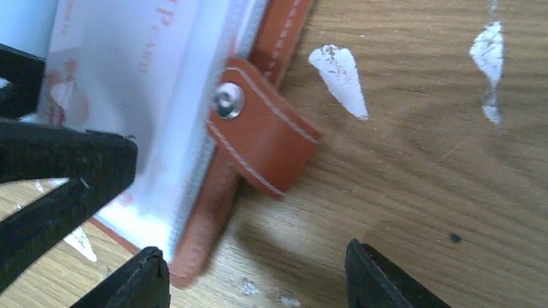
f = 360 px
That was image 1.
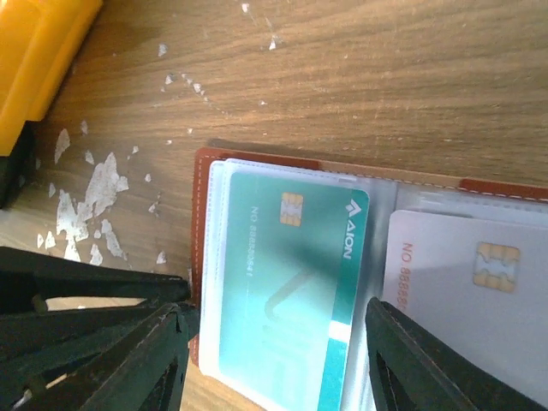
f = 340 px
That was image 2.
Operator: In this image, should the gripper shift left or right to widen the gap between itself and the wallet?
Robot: Left.
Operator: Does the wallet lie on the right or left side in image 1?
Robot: Left.
